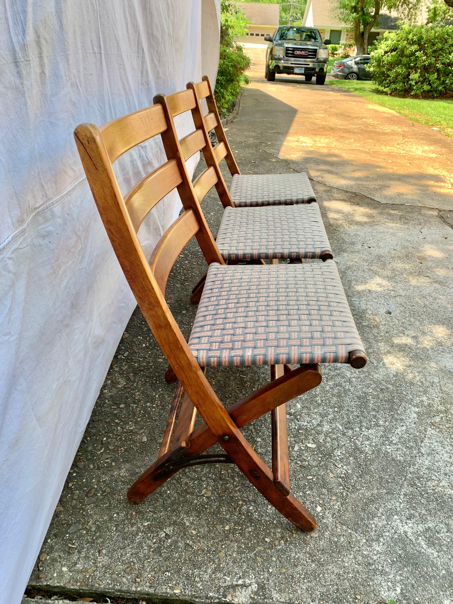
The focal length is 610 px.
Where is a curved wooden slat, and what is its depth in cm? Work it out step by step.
Position in the image: (172, 246)
Endpoints: (156, 280), (192, 210)
Size in pixels = sqrt((192 - 156)^2 + (280 - 210)^2) = 79 px
Physical size: about 19.1 cm
Distance from the camera = focal length * physical size / size in pixels = 610 * 19.1 / 79 = 147.5 cm
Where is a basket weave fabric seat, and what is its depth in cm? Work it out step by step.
Position in the image: (273, 316)
Endpoints: (196, 318), (351, 314)
Size in pixels = sqrt((351 - 196)^2 + (318 - 314)^2) = 155 px
Physical size: about 34.7 cm
Distance from the camera = focal length * physical size / size in pixels = 610 * 34.7 / 155 = 136.6 cm
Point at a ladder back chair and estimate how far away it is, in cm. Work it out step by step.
Position in the image: (219, 322)
Endpoints: (116, 119), (313, 527)
Size in pixels = sqrt((313 - 116)^2 + (527 - 119)^2) = 453 px
Physical size: about 98.6 cm
Distance from the camera = focal length * physical size / size in pixels = 610 * 98.6 / 453 = 132.8 cm
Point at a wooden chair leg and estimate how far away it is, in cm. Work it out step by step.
Position in the image: (240, 446)
Endpoints: (133, 502), (319, 383)
Size in pixels = sqrt((319 - 133)^2 + (502 - 383)^2) = 221 px
Physical size: about 48.8 cm
Distance from the camera = focal length * physical size / size in pixels = 610 * 48.8 / 221 = 134.7 cm
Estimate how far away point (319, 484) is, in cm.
154.5
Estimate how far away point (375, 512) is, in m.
1.477
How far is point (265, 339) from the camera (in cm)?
129.7
